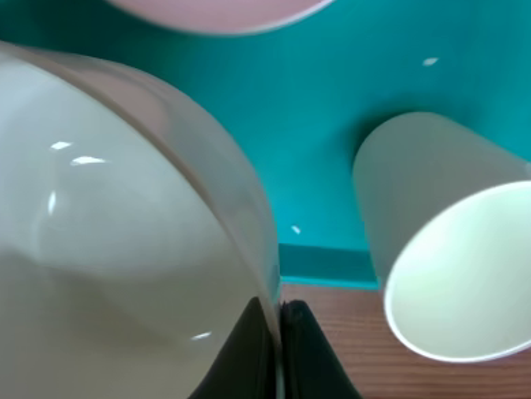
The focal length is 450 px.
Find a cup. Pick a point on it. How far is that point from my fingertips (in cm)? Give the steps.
Where the fingertips would meet: pixel (274, 319), depth: about 9.5 cm
Cup: pixel (493, 241), depth: about 18.6 cm
Ahead = object depth - fingertip depth = 18.6 - 9.5 = 9.1 cm
Right of the fingertips: about 9.1 cm
Down from the fingertips: about -0.1 cm
Straight-line distance = sqrt(ahead^2 + right^2 + down^2) = sqrt(9.1^2 + 9.1^2 + (-0.1)^2) = 12.9 cm
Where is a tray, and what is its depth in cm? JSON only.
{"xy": [445, 37], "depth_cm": 19.2}
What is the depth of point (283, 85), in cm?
19.5
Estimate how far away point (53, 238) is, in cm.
13.1
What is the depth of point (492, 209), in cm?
19.0
